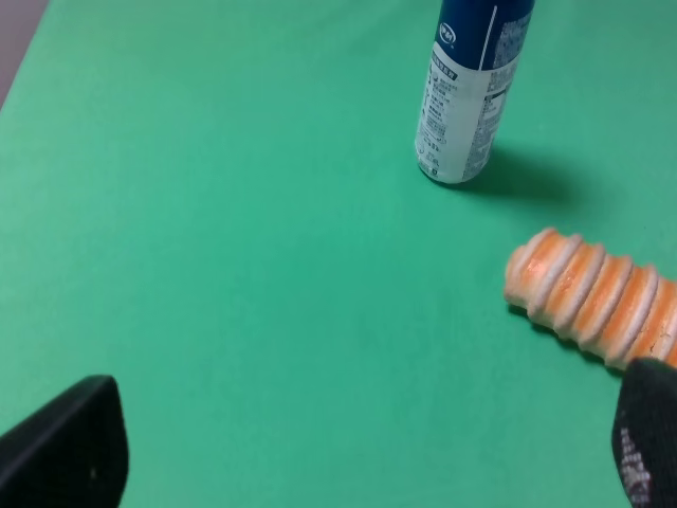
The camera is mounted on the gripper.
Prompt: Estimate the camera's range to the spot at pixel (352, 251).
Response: 15.9in from the camera.

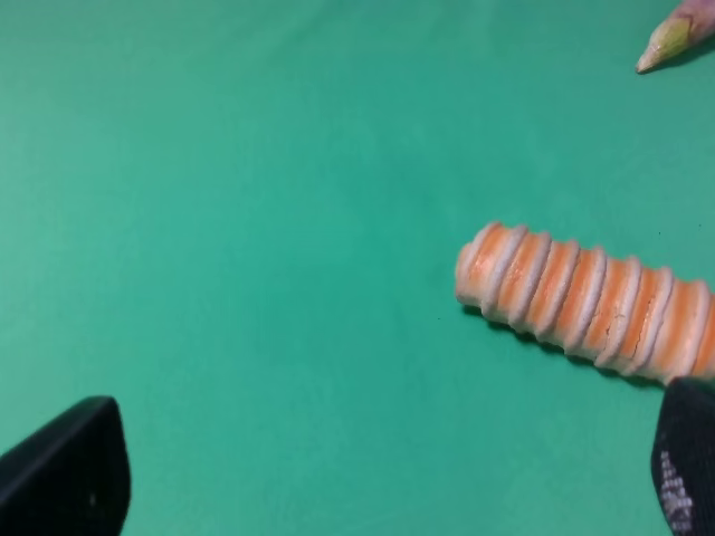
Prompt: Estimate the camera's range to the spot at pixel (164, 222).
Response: 16.6in from the camera.

